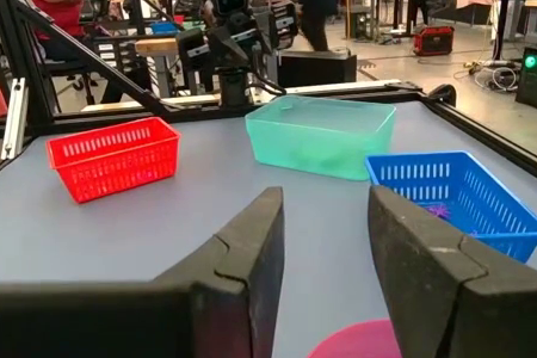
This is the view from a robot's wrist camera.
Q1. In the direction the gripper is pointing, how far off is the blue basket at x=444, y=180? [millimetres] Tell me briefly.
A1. The blue basket at x=444, y=180: 285 mm.

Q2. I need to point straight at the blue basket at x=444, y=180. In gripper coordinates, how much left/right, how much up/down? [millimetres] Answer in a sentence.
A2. It's 156 mm to the right and 128 mm down in the gripper's frame.

